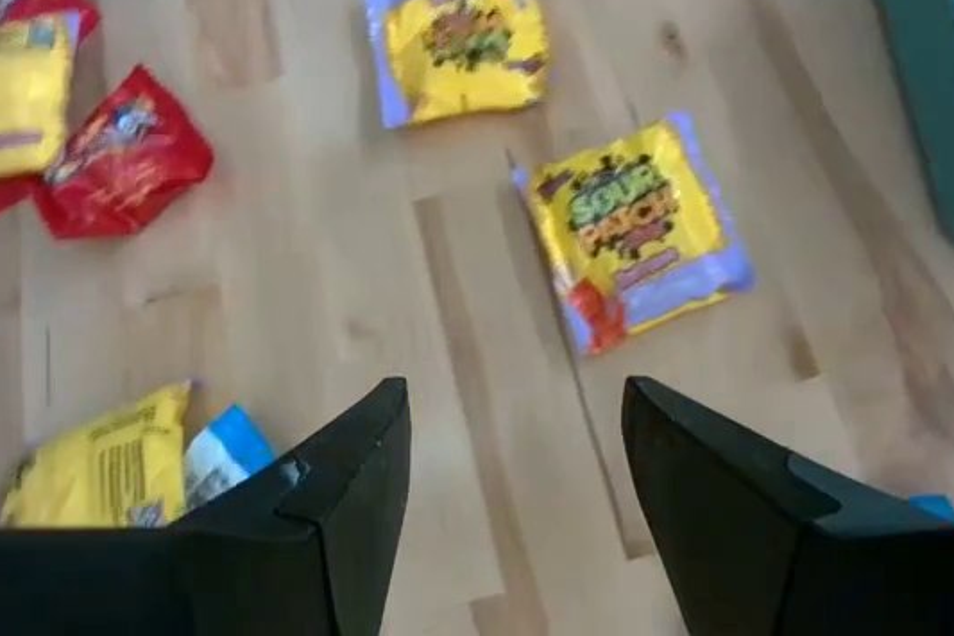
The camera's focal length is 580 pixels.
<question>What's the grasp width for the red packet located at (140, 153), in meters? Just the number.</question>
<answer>0.050</answer>
